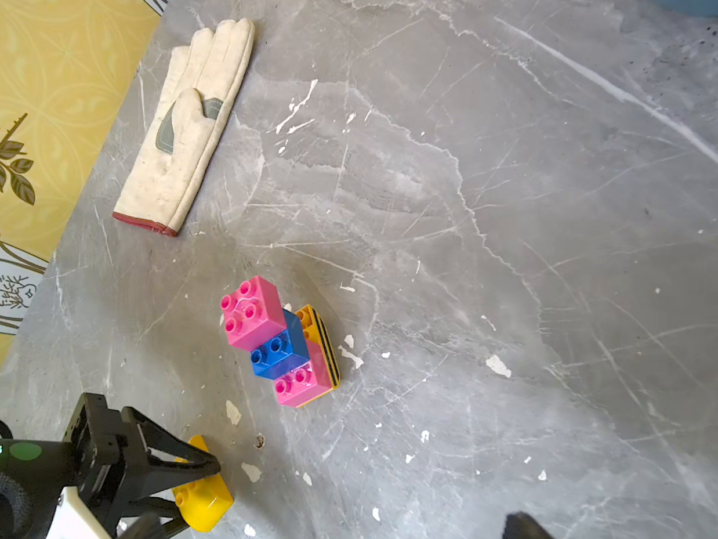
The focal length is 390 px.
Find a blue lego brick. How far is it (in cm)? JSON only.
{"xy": [280, 355], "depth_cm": 24.4}
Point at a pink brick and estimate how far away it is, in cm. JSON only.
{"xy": [253, 308], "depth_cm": 23.1}
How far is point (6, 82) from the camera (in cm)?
56.6
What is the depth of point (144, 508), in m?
0.26
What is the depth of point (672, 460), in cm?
18.6
